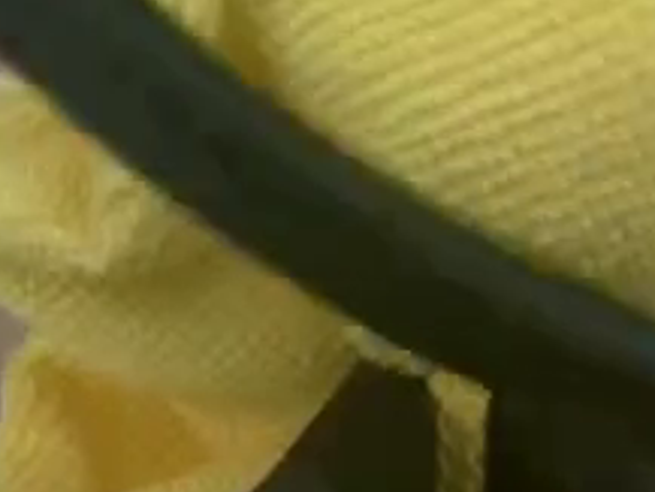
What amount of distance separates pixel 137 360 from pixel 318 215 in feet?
0.10

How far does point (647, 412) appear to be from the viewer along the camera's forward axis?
0.08m

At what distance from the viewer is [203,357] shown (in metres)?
0.10

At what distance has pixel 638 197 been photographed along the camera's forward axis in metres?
0.08

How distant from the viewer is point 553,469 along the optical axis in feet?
0.24

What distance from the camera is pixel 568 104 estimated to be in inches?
3.24

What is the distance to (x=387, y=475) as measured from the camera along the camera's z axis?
72 mm

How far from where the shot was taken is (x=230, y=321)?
9.8 centimetres

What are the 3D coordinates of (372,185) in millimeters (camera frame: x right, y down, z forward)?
(4, -5, 84)

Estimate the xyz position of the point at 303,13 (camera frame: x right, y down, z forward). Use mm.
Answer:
(-2, -20, 85)

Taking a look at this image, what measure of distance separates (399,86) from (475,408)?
30 mm

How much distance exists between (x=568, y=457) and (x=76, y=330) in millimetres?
52

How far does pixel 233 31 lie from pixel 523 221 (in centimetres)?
3.0

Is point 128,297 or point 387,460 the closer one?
point 387,460

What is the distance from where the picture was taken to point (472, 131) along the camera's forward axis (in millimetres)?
83
